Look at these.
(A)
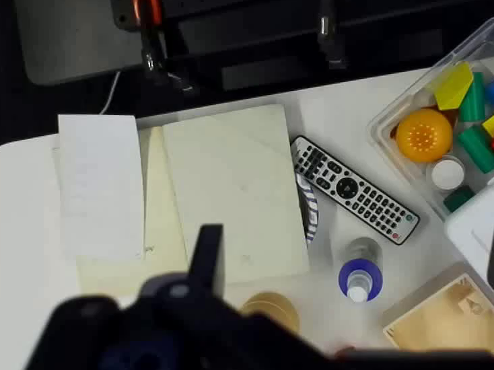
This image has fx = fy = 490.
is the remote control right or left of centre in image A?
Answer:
right
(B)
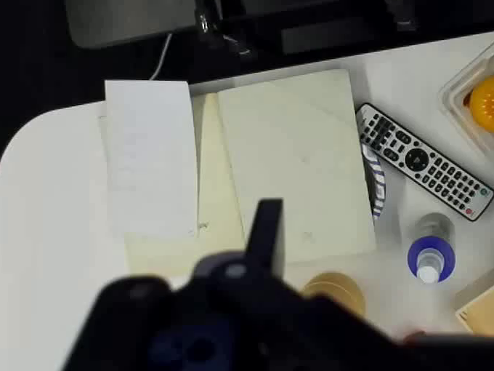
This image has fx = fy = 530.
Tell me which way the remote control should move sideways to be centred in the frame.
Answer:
left
